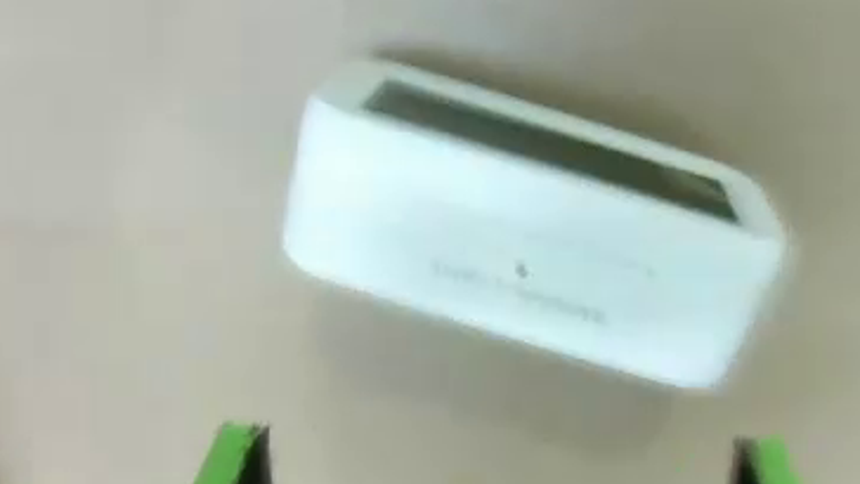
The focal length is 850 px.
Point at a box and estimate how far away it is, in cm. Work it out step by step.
Position in the image: (532, 223)
Edge pixels: (296, 152), (768, 297)
Size in pixels = √((768 − 296)² + (297 − 152)²) = 494 px
Actual size ≈ 13.2 cm
Distance = focal length × actual size / size in pixels = 850 × 13.2 / 494 = 22.7 cm
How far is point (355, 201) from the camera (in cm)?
22.1
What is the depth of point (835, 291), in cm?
28.2
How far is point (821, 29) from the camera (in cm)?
25.5
